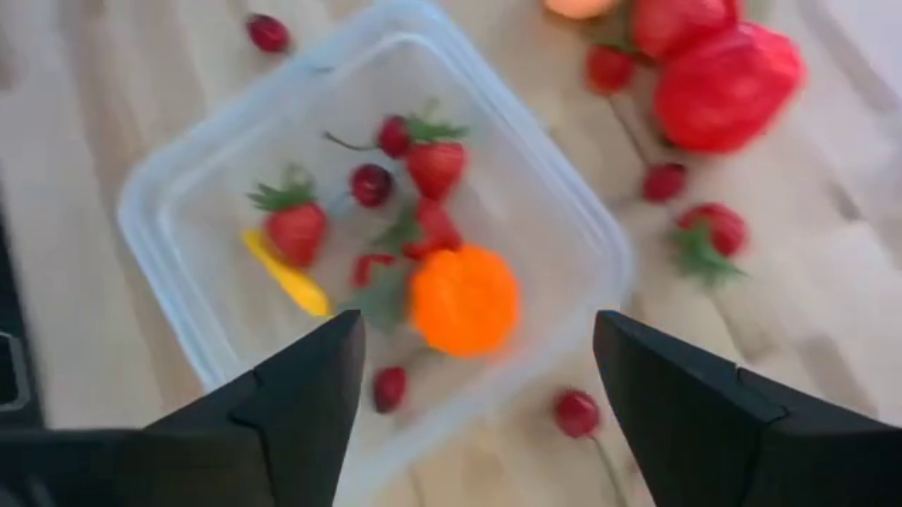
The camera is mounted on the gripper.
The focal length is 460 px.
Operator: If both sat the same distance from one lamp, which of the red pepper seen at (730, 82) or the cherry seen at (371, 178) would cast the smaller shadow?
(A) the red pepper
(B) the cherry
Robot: B
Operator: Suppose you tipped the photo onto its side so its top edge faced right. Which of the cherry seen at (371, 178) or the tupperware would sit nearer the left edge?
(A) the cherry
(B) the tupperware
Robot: A
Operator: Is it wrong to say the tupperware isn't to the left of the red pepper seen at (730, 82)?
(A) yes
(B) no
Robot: A
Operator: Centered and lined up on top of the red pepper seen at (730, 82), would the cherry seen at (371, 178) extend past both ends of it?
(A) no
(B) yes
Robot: A
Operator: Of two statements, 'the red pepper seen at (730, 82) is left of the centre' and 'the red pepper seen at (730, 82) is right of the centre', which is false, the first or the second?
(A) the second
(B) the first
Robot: B
